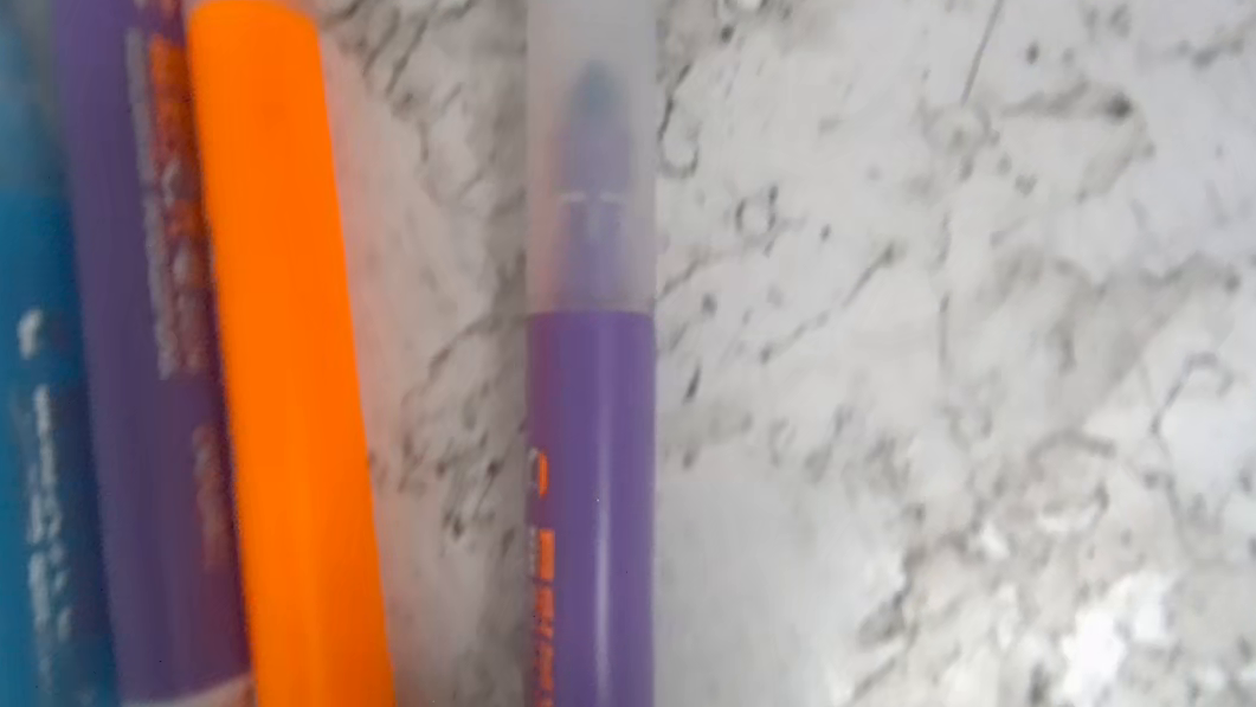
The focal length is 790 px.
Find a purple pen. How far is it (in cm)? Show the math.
Location: (129, 312)
Edge pixels: (72, 201), (200, 188)
Size in pixels = √((200 − 72)² + (201 − 188)²) = 129 px
Real size ≈ 1.4 cm
Distance = focal length × real size ÷ size in pixels = 790 × 1.4 ÷ 129 = 8.6 cm
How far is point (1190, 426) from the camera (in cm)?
9.7
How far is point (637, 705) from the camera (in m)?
0.09
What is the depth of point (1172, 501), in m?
0.10
